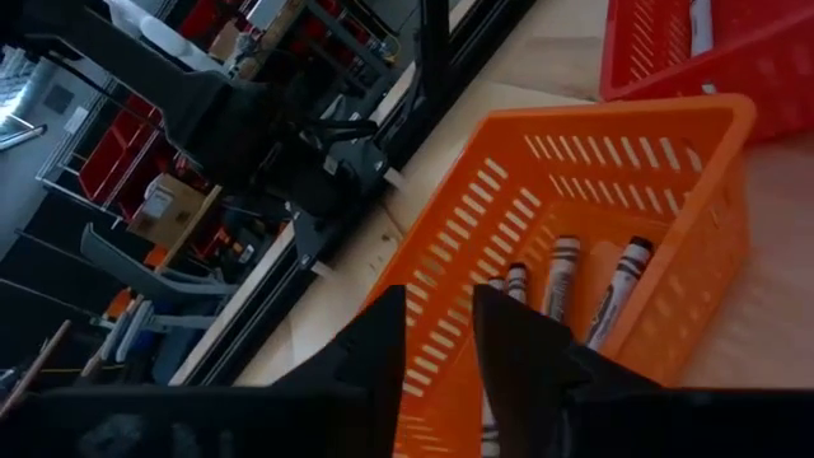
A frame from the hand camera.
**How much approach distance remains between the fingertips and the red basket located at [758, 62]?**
Estimated 1.1 in.

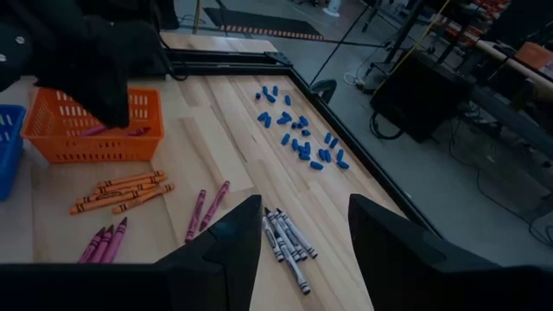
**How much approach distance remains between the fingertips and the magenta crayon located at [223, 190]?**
Estimated 10.9 in.

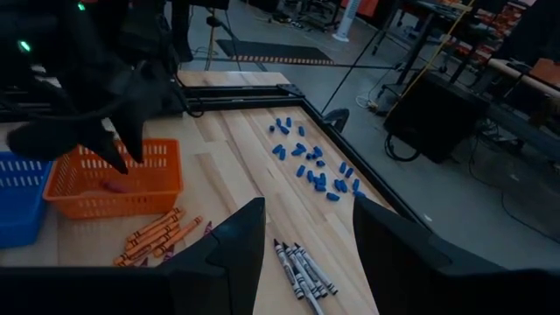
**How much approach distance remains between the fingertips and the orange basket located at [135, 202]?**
Estimated 9.1 in.

